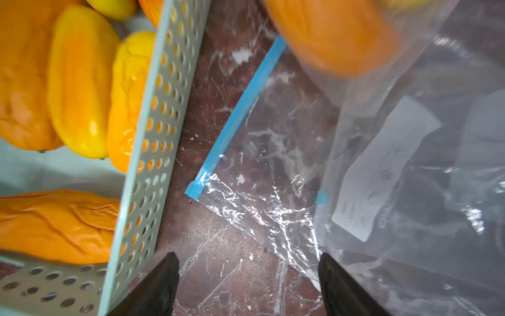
How far is it, along the gripper's heading, from the fingertips to the zip-top bag at (272,169)?
A. 0.055 metres
B. 0.108 metres
C. 0.028 metres
B
Work out how far left or right the zip-top bag at (272,169) is from the claw.
A. 0.027 metres right
B. 0.027 metres left
A
